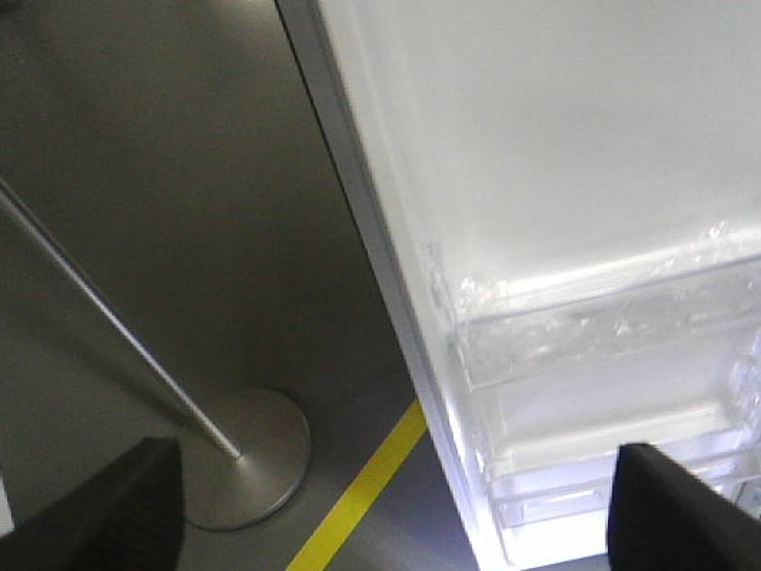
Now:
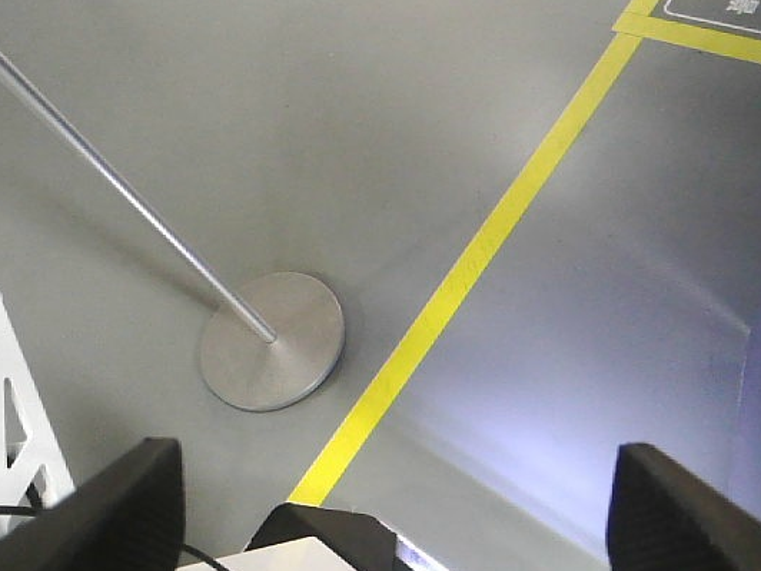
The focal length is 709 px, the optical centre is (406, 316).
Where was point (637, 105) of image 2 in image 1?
hidden
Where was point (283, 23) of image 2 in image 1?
[269, 153]
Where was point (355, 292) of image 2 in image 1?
[324, 412]
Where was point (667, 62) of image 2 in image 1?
hidden
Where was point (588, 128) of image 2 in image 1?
hidden
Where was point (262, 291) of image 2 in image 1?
[231, 407]
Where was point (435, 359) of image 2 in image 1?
[400, 483]
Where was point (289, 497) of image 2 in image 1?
out of view
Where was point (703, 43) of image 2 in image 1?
hidden
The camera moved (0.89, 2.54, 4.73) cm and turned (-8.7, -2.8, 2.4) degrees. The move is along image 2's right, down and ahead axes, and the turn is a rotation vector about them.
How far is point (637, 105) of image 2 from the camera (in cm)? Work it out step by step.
Same point in image 1: hidden, so can't triangulate
Estimated depth ≈ 133.2 cm
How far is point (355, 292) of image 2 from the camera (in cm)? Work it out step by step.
Same point in image 1: (324, 412)
Lens distortion: small
With the camera's turn undone = (324, 412) rotated by (8.7, 2.8, -2.4) degrees = (361, 306)
Parallax in y = 306 - 292 = 14 px
Pixels from centre = 306 - 316 = -10 px
Depth = (focal length × move down - pixels from centre × move ahead) / parallax = (709 × 2.54 - (-10) × 4.73) / 14 = (1800.86 - (-47.3)) / 14 = 1848.16 / 14 = 132.0 cm
